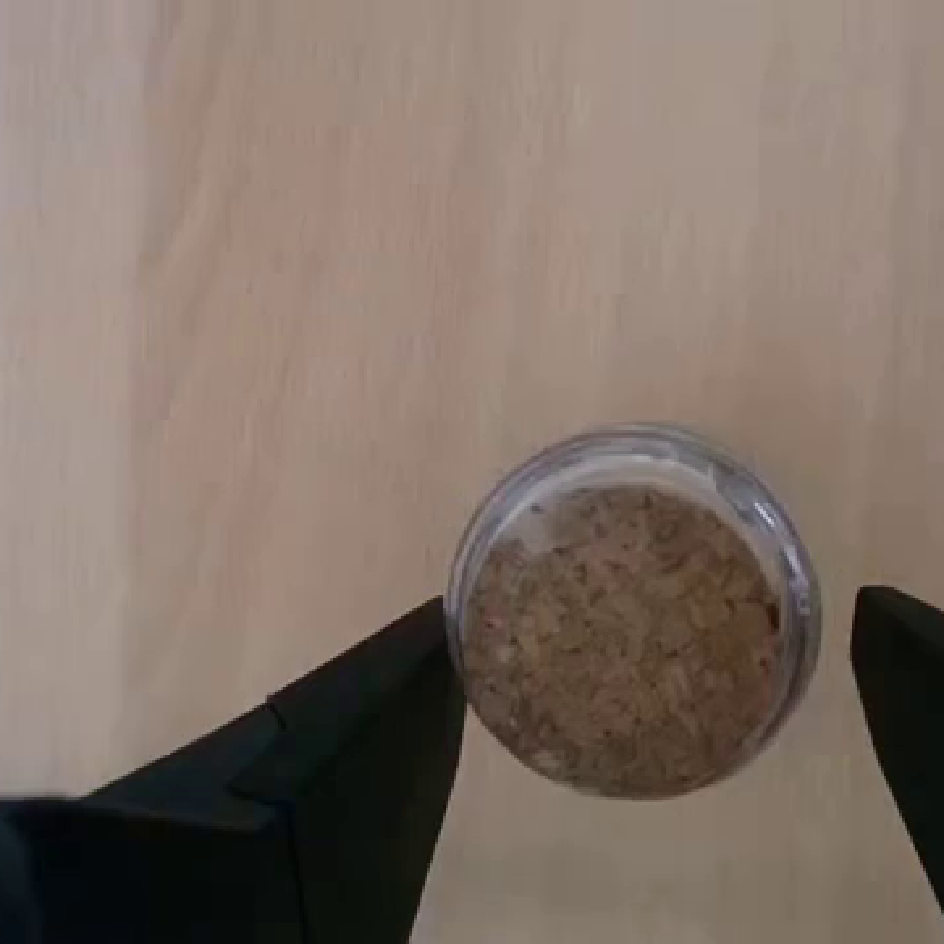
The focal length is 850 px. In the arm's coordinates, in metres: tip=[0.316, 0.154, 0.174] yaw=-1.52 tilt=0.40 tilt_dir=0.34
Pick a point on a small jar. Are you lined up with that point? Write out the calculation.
Small jar: pixel (656, 468)
Spot straight below the gripper: (675, 628)
Offset right in the picture ≈ -0.001 m
Offset up in the picture ≈ 0.019 m
Picture right, in the arm's axes = (cos(yaw), sin(yaw)) = (cos(-1.52), sin(-1.52)) = (0.051, -0.999)
Picture up, in the arm's axes = (-sin(yaw), cos(yaw)) = (0.999, 0.051)
Move = offset right × picture right + offset up × picture up = -0.001 × (0.051, -0.999) + 0.019 × (0.999, 0.051) = (0.019, 0.002) m
New position = tip + move = (0.316, 0.154) + (0.019, 0.002) = (0.335, 0.156) m
Distance to move = √(0.019² + 0.002²) = 0.019 m
Lined up (within 0.02 m)? 0.019 < 0.02, so yes
